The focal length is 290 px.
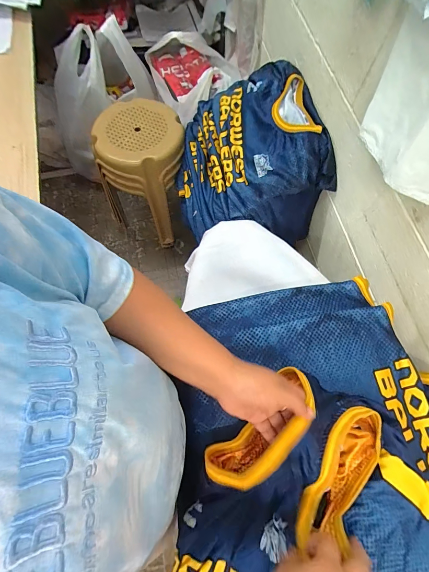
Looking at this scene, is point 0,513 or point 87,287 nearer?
point 0,513

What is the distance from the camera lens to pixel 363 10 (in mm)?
570

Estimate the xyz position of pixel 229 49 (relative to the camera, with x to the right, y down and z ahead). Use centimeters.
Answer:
(6.5, -105.2, 129.9)

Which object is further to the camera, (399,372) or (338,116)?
(338,116)

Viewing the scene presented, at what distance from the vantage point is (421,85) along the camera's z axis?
0.434 meters

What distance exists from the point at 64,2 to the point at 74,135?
0.492 metres

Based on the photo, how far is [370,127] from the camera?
55.6 cm

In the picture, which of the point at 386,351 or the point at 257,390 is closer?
the point at 257,390

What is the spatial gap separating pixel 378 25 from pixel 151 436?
2.520 ft

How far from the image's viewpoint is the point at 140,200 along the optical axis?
4.998ft

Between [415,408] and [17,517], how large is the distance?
0.572 meters

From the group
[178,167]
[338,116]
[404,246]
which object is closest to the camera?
[404,246]

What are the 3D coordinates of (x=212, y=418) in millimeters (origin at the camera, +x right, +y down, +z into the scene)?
(-3, 211, 466)

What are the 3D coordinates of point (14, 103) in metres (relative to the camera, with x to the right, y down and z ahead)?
(-0.638, -0.583, 0.929)

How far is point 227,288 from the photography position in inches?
22.72

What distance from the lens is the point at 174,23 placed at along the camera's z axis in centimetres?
137.0

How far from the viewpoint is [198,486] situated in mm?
421

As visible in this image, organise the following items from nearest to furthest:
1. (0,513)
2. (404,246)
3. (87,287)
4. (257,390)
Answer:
1. (0,513)
2. (87,287)
3. (257,390)
4. (404,246)

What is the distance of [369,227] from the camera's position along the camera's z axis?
2.237 feet

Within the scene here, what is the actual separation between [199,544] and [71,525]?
1.091 feet

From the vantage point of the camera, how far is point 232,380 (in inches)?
13.86

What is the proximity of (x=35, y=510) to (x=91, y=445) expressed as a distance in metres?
0.039

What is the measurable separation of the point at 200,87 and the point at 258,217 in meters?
0.656
